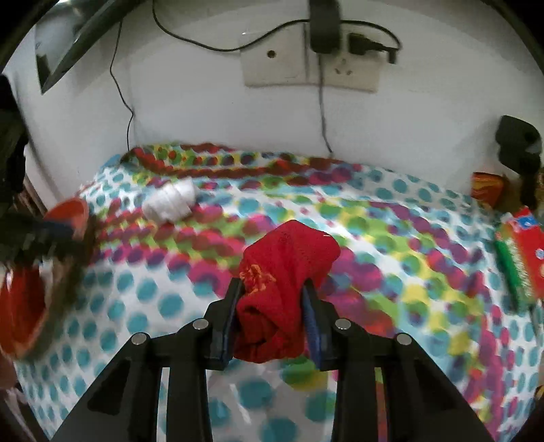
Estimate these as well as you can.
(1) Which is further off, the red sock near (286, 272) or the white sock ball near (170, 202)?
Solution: Of the two, the red sock near (286, 272) and the white sock ball near (170, 202), the farther is the white sock ball.
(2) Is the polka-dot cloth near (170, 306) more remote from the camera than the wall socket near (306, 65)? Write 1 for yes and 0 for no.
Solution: 0
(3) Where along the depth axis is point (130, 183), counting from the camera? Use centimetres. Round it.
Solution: The range from the camera to point (130, 183) is 30 cm.
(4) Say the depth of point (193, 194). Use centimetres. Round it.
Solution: As far as I can tell, point (193, 194) is 23 cm from the camera.
